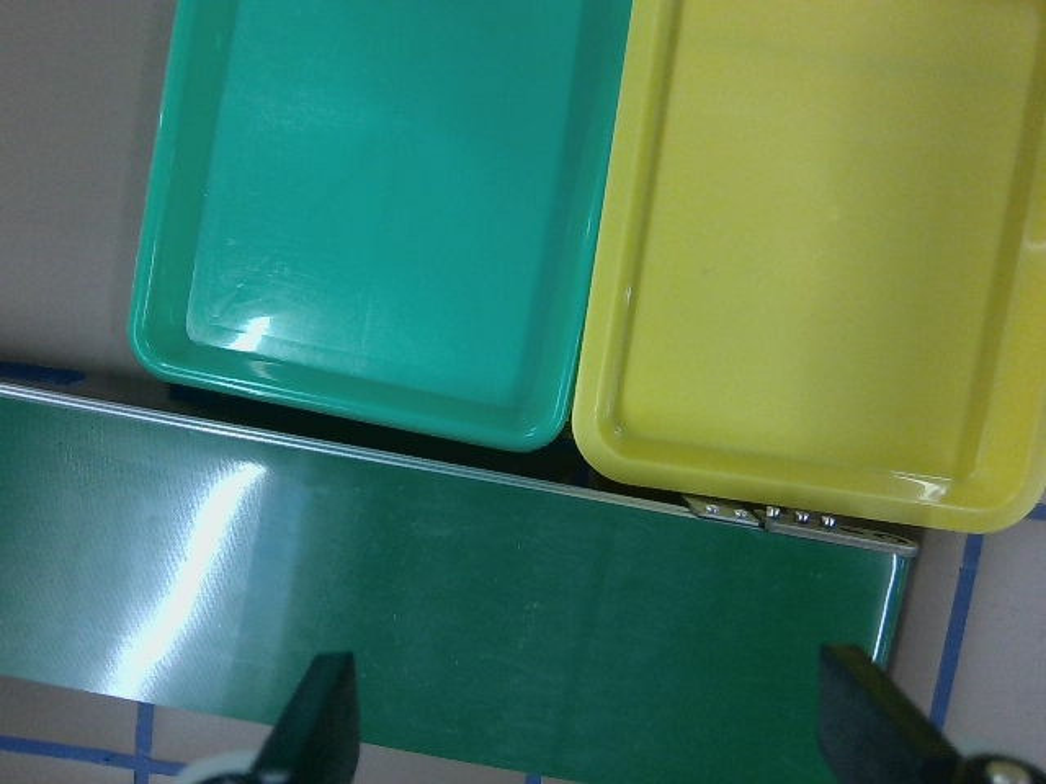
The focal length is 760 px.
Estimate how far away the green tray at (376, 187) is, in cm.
41.7
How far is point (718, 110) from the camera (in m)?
0.426
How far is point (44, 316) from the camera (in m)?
0.449
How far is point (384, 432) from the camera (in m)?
0.441
